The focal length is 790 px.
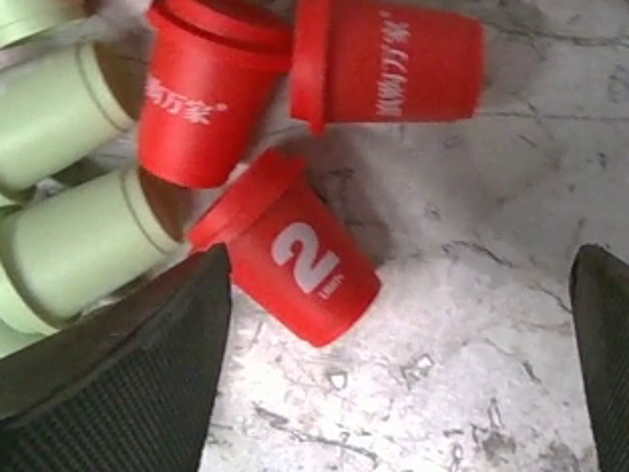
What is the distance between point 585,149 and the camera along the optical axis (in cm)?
19.1

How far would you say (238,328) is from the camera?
22.3cm

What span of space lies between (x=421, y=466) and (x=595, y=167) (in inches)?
3.67

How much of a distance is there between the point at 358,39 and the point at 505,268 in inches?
2.85

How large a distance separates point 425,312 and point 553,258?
3.7 centimetres

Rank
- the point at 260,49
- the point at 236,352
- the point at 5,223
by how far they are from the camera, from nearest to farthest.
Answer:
the point at 260,49 < the point at 5,223 < the point at 236,352

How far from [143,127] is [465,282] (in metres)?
0.089

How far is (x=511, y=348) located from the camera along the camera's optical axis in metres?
0.205

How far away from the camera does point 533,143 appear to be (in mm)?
194

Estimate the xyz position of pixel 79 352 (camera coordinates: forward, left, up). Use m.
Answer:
(0.098, 0.027, -0.014)

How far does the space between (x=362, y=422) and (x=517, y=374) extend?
0.145ft

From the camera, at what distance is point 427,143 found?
0.201 meters

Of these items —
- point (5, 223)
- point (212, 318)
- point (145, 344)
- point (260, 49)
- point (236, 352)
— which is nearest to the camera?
point (145, 344)

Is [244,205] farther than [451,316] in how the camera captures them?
No

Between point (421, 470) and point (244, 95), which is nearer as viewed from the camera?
point (244, 95)

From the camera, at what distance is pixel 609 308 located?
11.7cm

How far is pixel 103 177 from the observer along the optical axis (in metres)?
0.205

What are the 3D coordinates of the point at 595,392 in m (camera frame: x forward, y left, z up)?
(0.126, -0.046, -0.026)

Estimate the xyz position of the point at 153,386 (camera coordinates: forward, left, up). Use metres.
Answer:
(0.108, 0.021, -0.019)

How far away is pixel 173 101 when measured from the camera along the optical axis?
185mm

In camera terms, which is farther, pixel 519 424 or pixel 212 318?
pixel 519 424

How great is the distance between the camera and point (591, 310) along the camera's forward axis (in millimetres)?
128

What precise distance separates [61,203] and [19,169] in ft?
0.042
